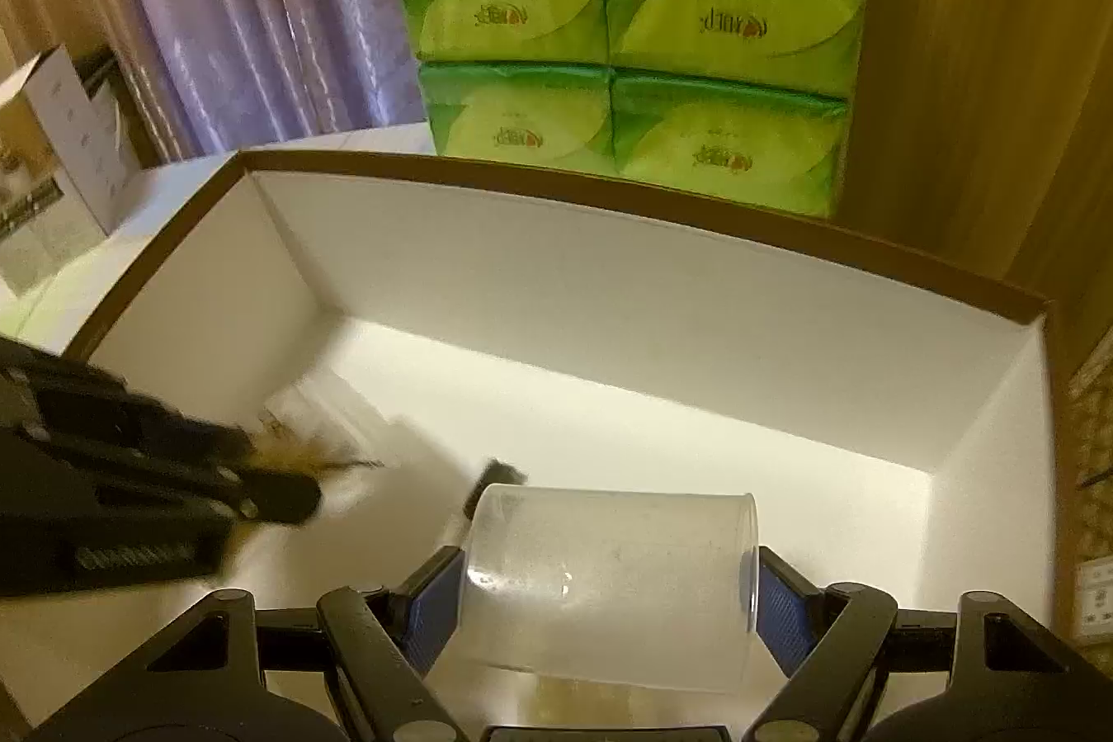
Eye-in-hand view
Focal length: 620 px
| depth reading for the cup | 12.7 centimetres |
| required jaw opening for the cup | 4.3 centimetres |
